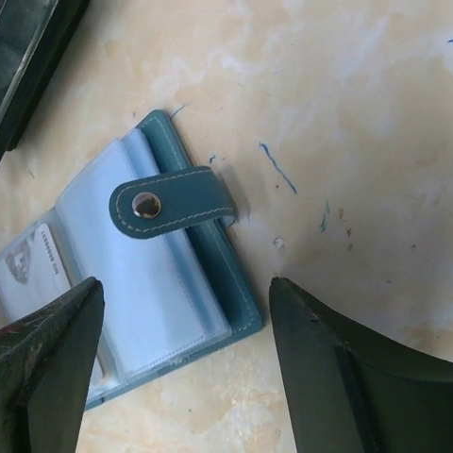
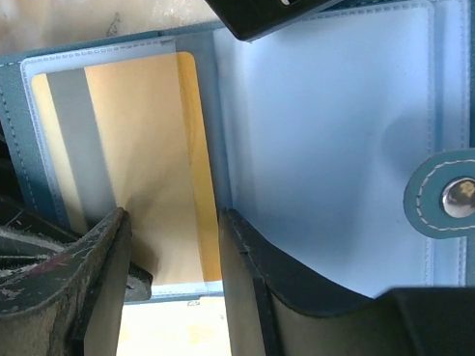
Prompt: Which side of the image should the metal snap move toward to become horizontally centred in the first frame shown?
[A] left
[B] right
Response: B

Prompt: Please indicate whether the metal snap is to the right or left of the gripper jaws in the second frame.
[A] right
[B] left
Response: A

